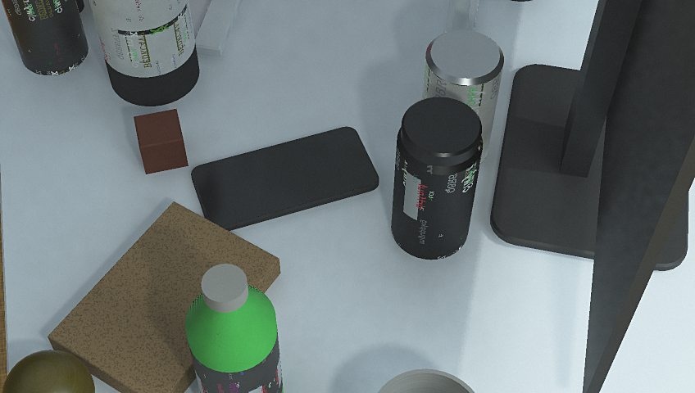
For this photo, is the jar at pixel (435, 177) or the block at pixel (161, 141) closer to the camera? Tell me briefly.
The jar is nearer.

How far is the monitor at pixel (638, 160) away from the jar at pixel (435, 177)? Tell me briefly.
About 180 mm apart.

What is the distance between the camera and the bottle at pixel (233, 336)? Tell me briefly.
That's 672 mm.

